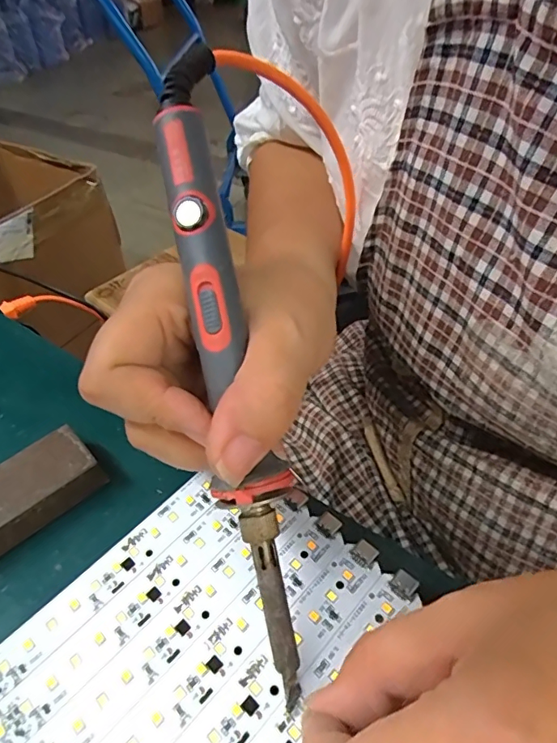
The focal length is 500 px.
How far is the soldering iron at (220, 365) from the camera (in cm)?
16.8
